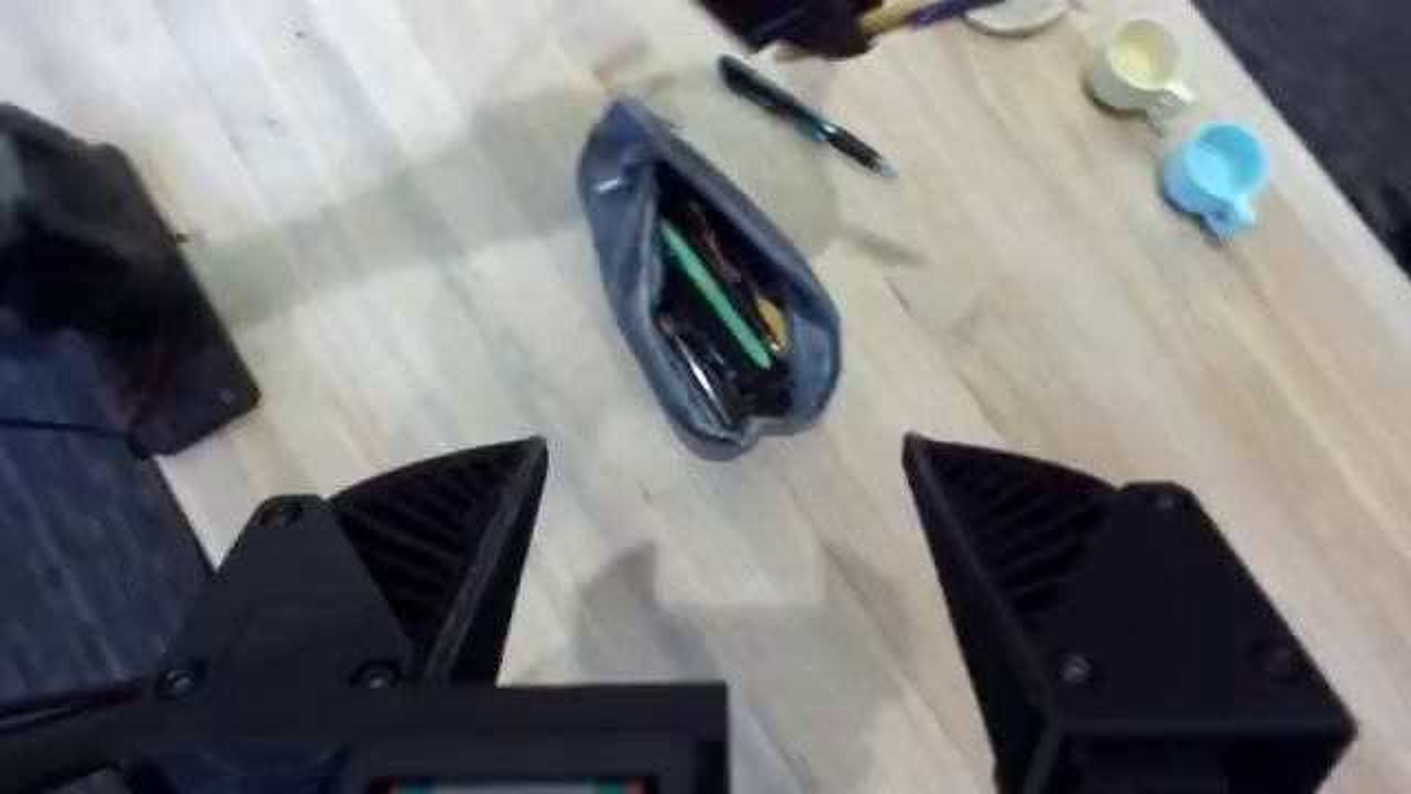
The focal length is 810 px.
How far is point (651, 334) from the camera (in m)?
0.444
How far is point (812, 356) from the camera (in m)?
0.468
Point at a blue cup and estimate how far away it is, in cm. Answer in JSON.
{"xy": [1218, 166], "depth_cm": 54.7}
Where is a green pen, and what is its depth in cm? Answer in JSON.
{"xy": [677, 245], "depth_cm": 49.4}
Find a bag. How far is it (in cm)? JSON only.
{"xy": [717, 298], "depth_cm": 49.1}
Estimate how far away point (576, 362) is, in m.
0.519
